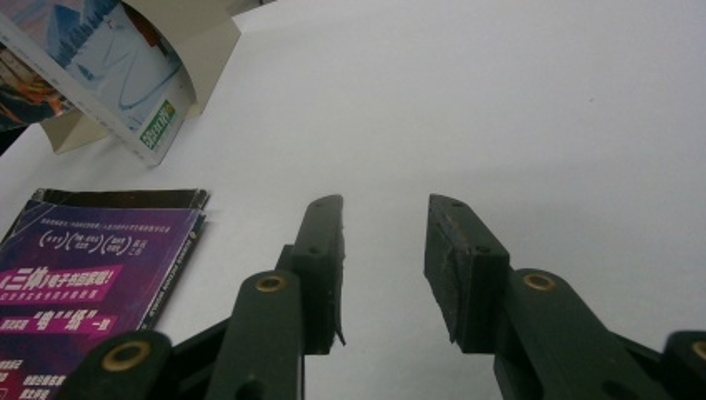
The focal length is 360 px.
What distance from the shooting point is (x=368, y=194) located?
0.20 meters

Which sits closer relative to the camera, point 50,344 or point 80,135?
point 50,344

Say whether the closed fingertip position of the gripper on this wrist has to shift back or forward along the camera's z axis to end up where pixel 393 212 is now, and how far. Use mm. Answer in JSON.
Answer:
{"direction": "forward", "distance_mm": 72}

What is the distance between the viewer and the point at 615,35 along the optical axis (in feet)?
0.64

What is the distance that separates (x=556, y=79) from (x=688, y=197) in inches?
3.45

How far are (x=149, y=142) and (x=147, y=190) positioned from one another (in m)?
0.04

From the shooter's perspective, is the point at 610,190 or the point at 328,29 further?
the point at 328,29

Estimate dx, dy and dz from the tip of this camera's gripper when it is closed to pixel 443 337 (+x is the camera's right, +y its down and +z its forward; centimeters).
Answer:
(2.7, 4.7, 2.9)

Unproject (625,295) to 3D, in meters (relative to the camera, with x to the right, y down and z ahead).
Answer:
(0.096, 0.034, 0.127)

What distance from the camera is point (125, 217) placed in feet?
0.82

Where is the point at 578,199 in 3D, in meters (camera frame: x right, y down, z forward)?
(0.096, -0.001, 0.153)

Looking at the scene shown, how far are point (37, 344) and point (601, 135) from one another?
32.0cm

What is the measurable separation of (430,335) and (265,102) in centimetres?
22.4

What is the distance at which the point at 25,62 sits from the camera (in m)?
0.23

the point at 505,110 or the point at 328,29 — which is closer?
the point at 505,110

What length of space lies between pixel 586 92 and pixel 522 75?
0.118ft

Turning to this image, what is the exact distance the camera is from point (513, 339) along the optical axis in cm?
6.8

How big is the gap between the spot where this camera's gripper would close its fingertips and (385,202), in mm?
78

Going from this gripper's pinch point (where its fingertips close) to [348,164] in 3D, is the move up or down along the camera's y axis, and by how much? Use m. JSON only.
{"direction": "up", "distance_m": 0.028}

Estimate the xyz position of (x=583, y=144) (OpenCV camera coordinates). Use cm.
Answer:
(10.7, -2.6, 16.6)

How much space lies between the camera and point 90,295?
21.5cm

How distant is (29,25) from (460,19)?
0.28 meters

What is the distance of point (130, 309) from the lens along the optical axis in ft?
0.64

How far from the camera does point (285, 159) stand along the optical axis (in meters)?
0.24

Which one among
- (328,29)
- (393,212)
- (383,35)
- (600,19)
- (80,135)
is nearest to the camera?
(393,212)

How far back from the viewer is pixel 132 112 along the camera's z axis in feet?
0.91

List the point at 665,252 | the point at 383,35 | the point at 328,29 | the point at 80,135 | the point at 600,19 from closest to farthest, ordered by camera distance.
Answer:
the point at 665,252 → the point at 600,19 → the point at 383,35 → the point at 328,29 → the point at 80,135
